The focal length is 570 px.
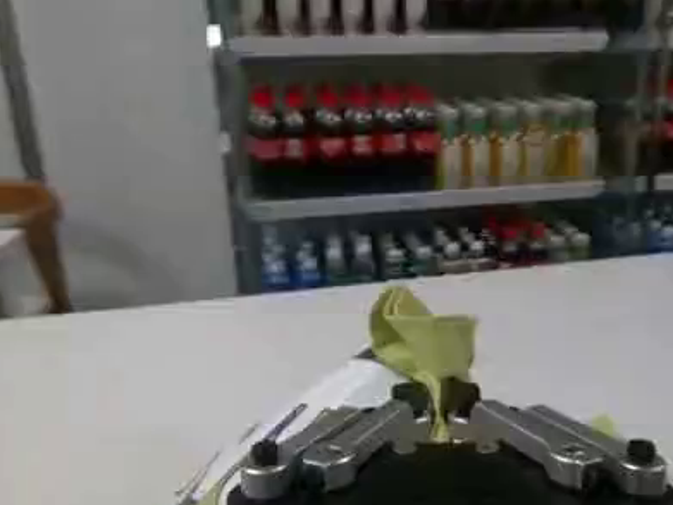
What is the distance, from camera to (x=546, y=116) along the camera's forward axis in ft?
4.43

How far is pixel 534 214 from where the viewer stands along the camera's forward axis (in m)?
1.55

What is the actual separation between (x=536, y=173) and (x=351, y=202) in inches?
18.53

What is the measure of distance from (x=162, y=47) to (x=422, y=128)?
0.87 m

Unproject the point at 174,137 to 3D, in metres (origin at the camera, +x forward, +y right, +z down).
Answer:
(1.798, -0.488, -0.352)

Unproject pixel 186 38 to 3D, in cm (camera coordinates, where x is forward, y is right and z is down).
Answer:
(171.7, -43.3, -62.5)

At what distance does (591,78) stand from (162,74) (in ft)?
4.00

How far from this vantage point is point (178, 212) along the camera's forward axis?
6.140 ft

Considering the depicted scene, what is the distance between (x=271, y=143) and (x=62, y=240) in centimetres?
94.2

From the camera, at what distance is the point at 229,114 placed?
3.817 ft

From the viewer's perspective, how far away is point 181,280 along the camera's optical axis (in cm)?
194.4

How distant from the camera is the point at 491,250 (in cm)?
144.0

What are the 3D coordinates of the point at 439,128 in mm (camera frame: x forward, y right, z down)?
(1337, 248, -295)

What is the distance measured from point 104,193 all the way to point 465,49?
3.924 feet

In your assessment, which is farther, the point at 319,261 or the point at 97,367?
the point at 319,261

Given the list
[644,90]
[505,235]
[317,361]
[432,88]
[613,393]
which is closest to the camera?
[613,393]

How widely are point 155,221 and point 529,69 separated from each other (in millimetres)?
1248

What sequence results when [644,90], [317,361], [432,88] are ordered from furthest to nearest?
[432,88] > [644,90] > [317,361]

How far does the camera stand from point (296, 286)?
1379mm

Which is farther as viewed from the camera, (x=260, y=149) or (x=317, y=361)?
(x=260, y=149)

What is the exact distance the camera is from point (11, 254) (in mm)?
920

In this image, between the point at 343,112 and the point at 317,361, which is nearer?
the point at 317,361

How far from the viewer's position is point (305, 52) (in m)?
1.24
